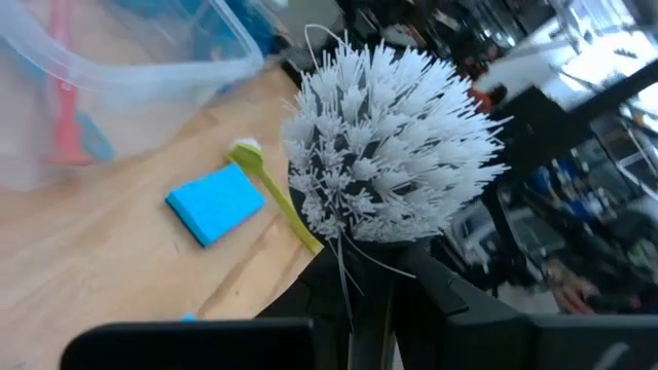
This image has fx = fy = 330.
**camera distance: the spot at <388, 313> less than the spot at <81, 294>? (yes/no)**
Yes

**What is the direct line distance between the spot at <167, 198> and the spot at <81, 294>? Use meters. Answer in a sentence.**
The distance from the spot at <167, 198> to the spot at <81, 294> is 0.110 metres.

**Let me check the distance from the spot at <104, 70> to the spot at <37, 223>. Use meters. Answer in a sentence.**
From the spot at <104, 70> to the spot at <37, 223> it is 0.149 metres.

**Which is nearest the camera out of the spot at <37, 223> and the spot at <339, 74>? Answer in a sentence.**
Checking the spot at <37, 223> against the spot at <339, 74>, the one with less depth is the spot at <339, 74>.

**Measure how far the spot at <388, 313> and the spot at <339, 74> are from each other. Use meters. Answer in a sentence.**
Going straight from the spot at <388, 313> to the spot at <339, 74> covers 0.057 metres.

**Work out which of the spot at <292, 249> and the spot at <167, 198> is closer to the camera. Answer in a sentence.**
Between the spot at <292, 249> and the spot at <167, 198>, the one that comes first in depth is the spot at <167, 198>.

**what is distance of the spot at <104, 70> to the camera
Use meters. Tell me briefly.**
The camera depth at the spot at <104, 70> is 0.165 metres.

